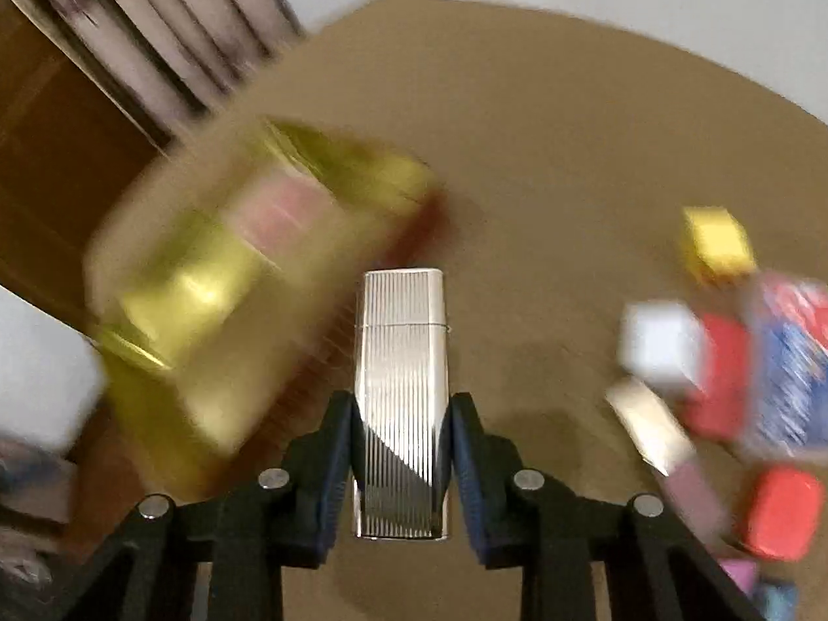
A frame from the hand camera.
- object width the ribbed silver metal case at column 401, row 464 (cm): 2.4
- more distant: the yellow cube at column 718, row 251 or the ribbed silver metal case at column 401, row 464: yellow cube
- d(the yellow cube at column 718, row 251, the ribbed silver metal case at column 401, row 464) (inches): 6.9
